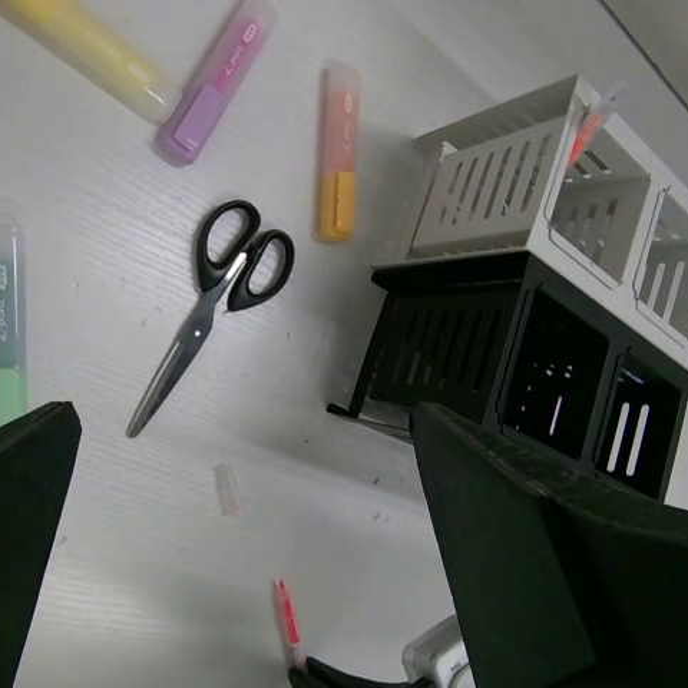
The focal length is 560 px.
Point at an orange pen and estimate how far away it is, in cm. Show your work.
Location: (343, 79)
Edge pixels: (336, 241), (343, 64)
Size in pixels = sqrt((343 - 336)^2 + (241 - 64)^2) = 177 px
Actual size ≈ 11.9 cm
Depth = focal length * actual size / size in pixels = 560 * 11.9 / 177 = 37.6 cm
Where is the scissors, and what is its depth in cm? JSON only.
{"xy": [235, 268], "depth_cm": 34.5}
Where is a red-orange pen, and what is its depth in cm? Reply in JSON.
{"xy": [285, 605], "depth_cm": 37.7}
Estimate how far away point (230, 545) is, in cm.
35.7
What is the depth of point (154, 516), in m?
0.333
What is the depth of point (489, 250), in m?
0.336
